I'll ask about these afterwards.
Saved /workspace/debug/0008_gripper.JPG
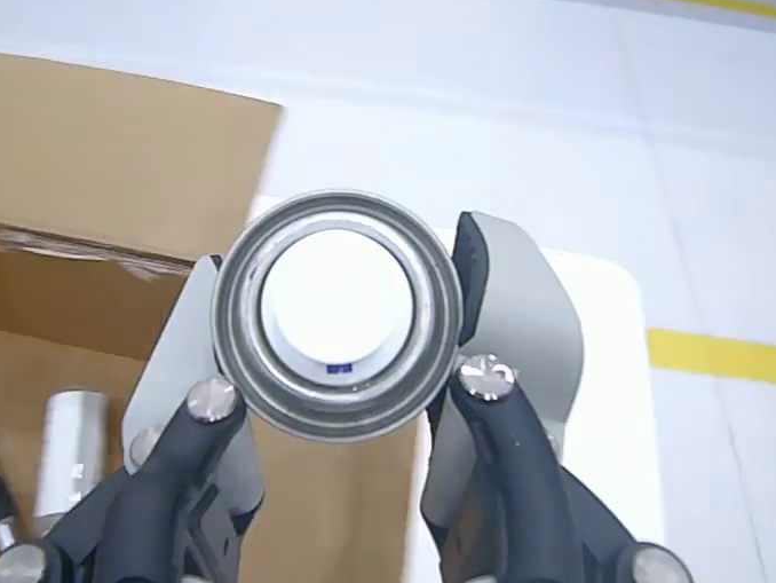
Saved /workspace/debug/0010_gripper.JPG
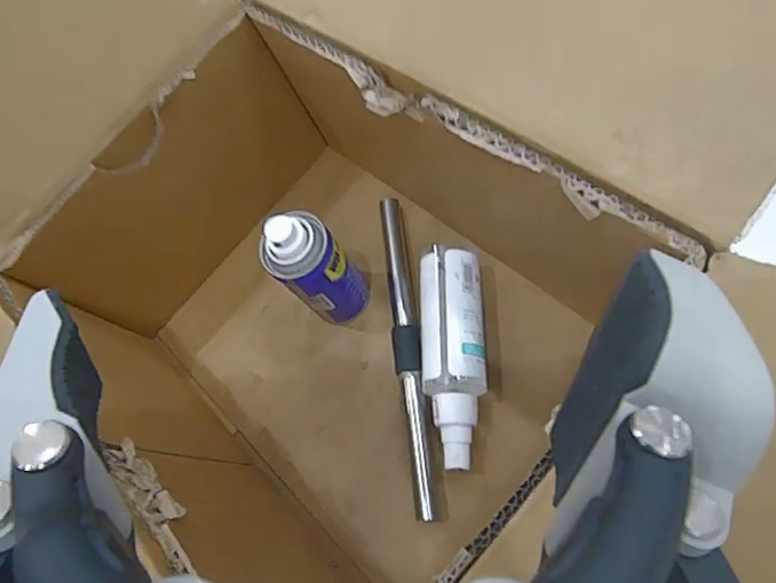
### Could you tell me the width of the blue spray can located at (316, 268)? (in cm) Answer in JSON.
{"value_cm": 3.9}

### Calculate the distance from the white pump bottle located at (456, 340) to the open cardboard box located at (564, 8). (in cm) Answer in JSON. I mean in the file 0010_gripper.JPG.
{"value_cm": 19.2}

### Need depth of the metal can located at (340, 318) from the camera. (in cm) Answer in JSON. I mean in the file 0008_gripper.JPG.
{"value_cm": 9.9}

